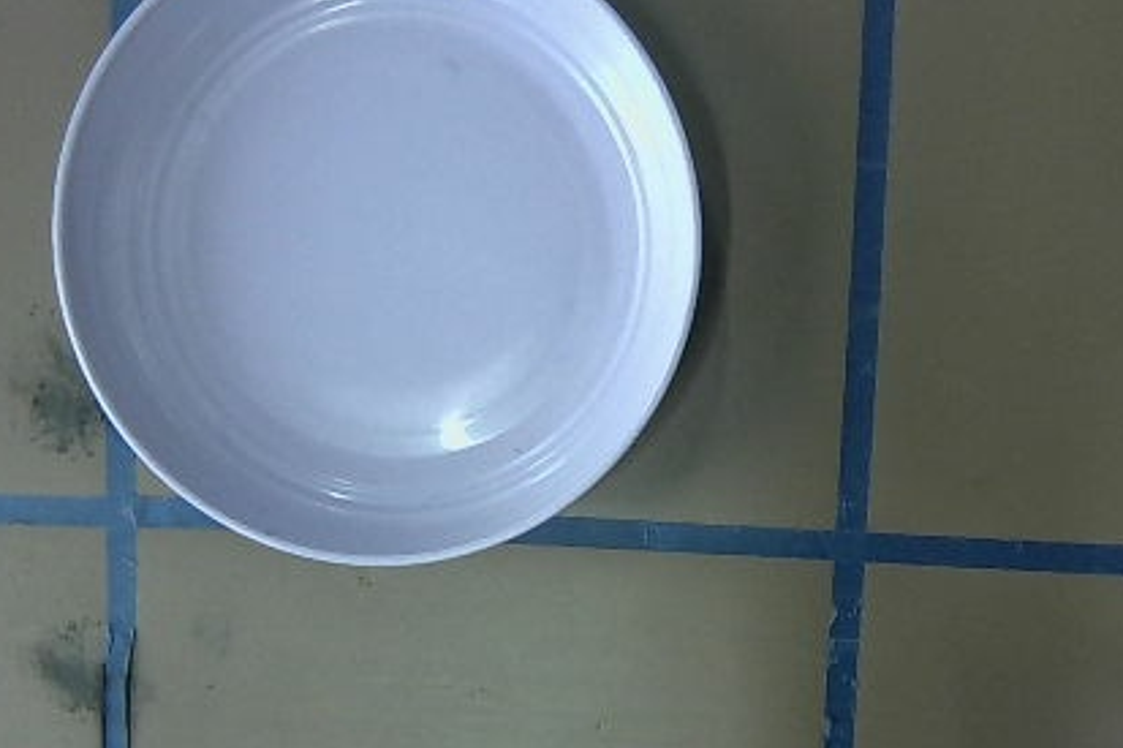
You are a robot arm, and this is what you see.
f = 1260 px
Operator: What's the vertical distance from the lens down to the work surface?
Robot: 406 millimeters.
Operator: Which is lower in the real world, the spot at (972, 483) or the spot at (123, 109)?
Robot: The spot at (972, 483).
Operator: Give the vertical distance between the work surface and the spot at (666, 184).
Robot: 16 millimeters.
